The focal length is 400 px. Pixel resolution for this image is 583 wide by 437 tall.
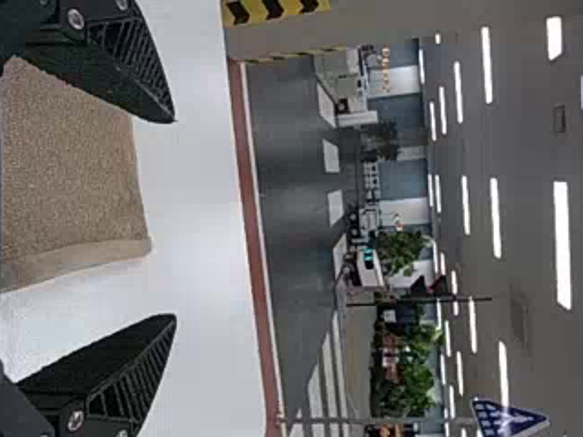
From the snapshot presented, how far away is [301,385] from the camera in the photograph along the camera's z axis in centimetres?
407.0

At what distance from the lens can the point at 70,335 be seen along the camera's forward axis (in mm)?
314

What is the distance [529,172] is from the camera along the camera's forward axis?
14.548ft

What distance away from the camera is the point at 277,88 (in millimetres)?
4199

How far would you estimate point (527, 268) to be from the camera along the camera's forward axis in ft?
15.750

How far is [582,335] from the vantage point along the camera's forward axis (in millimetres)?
3419

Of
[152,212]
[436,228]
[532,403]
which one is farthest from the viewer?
[436,228]

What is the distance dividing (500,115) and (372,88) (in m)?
5.144

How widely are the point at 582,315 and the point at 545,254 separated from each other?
912mm

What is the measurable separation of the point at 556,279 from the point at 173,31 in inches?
179.91

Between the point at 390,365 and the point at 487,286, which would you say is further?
the point at 390,365

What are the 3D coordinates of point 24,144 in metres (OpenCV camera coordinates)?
(-0.161, -0.045, 0.255)

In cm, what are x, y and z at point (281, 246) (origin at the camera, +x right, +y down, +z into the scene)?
(-8.7, 27.5, 388.5)

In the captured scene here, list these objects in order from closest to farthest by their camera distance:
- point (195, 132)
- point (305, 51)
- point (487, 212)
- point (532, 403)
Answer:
point (195, 132), point (305, 51), point (532, 403), point (487, 212)

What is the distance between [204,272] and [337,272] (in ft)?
21.778

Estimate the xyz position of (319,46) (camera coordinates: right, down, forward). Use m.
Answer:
(0.197, -1.176, 2.683)

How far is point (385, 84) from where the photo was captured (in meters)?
10.015

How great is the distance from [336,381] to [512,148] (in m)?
4.146

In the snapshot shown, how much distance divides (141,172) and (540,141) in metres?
4.683

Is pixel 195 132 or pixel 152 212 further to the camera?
pixel 195 132

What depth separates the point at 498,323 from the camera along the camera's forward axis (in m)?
6.336

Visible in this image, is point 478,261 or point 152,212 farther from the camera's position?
point 478,261

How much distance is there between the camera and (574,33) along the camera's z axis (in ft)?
10.154
